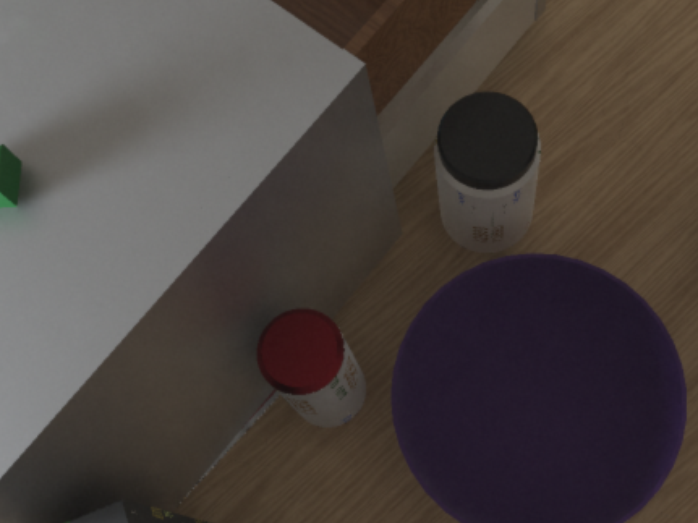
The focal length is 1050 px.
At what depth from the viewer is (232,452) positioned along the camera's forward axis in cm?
75.5

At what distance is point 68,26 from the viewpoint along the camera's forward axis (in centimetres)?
56.1

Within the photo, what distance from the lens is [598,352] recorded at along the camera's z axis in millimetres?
729

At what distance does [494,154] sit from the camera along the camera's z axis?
650mm

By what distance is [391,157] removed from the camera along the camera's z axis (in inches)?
28.90

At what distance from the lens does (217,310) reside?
0.579m

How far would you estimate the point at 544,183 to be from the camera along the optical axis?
787 millimetres

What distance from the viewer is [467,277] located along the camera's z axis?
2.294 ft
